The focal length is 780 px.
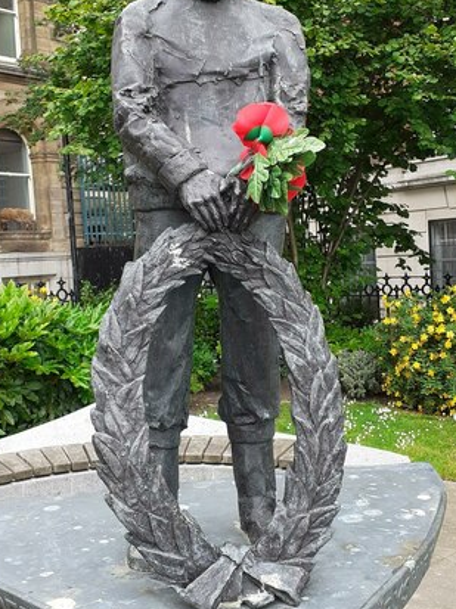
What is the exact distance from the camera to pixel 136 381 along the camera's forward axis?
99.3 inches

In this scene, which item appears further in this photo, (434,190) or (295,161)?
(434,190)

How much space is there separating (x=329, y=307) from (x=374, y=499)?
27.5 feet

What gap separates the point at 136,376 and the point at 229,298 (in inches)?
25.0

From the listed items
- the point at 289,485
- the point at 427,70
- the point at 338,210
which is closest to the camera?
the point at 289,485

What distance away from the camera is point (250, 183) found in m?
2.51

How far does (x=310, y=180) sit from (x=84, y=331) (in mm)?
4856

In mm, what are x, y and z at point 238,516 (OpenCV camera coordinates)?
(43, 892, 3276)

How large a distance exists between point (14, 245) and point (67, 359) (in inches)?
549

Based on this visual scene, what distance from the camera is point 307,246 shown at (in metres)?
11.2

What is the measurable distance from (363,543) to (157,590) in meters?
0.73

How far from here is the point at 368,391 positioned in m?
10.1

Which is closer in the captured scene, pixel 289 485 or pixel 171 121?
pixel 289 485

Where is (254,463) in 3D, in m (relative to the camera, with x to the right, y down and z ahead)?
(0.11, 0.63, 3.10)

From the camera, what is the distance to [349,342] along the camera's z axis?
10.4 meters

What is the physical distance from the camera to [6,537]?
9.03 feet

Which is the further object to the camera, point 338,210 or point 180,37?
point 338,210

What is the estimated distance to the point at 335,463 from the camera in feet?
8.33

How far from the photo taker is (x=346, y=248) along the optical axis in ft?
37.6

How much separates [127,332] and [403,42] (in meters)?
8.28

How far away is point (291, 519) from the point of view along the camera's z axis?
2452 mm

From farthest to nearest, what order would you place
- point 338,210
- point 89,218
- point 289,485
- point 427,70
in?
point 89,218 → point 338,210 → point 427,70 → point 289,485

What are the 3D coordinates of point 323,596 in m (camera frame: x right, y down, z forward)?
(0.28, 0.85, 2.28)
